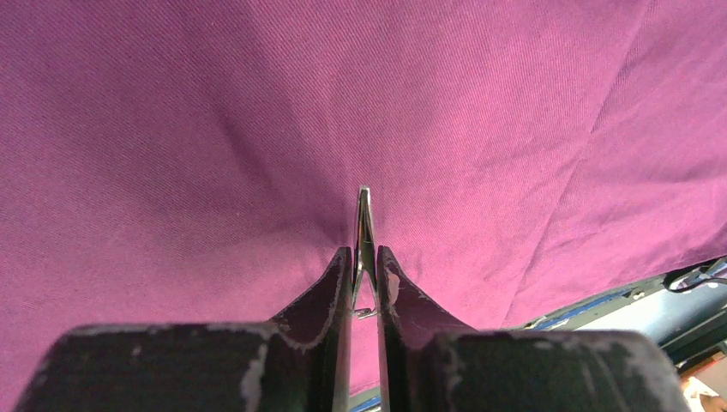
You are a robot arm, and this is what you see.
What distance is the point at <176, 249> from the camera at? Roughly 122 millimeters
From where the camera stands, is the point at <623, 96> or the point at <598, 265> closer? The point at <623, 96>
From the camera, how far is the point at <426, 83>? Roughly 113 millimeters
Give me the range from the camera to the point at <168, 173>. Roughly 102 millimeters
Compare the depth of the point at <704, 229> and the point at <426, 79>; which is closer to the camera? The point at <426, 79>
